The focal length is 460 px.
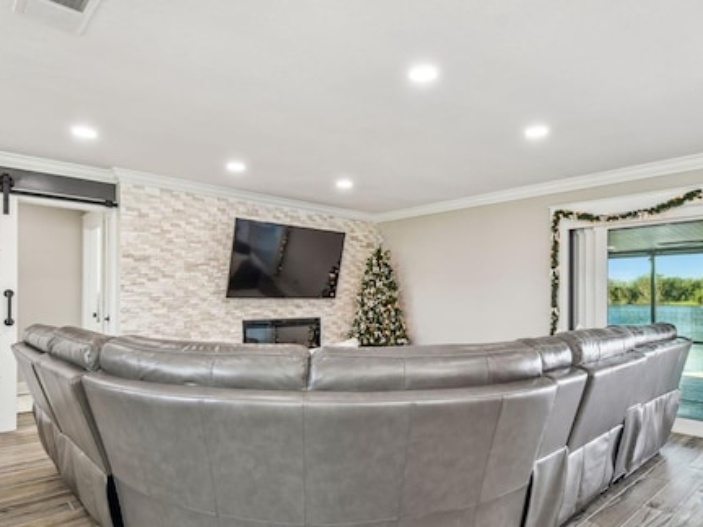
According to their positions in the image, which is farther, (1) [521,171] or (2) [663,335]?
(1) [521,171]

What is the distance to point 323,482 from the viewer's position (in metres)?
1.46

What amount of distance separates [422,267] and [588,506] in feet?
13.5

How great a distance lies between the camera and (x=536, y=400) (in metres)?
1.63

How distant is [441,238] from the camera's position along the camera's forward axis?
20.2ft

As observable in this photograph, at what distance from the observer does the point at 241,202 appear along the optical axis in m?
5.67

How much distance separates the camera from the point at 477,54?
7.95 ft

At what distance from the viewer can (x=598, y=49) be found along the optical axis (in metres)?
2.36

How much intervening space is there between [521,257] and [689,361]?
1907 mm

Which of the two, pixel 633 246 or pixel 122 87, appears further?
pixel 633 246

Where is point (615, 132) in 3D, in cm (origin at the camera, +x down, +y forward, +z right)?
(-99, 351, 202)

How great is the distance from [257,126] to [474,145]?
175cm

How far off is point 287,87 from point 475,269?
12.0 ft

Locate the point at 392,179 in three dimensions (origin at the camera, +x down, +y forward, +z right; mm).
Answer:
(-890, 5003, 457)

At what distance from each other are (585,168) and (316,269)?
3405 millimetres

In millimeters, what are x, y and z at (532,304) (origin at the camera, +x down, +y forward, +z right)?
(482, 5127, 2073)

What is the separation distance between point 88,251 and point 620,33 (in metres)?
5.43

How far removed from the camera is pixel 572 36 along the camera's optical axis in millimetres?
2250

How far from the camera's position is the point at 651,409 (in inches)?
119

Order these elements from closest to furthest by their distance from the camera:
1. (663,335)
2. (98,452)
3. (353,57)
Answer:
(98,452), (353,57), (663,335)

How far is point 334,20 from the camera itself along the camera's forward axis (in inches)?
85.3

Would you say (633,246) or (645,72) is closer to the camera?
(645,72)

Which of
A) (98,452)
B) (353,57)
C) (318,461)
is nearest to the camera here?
(318,461)
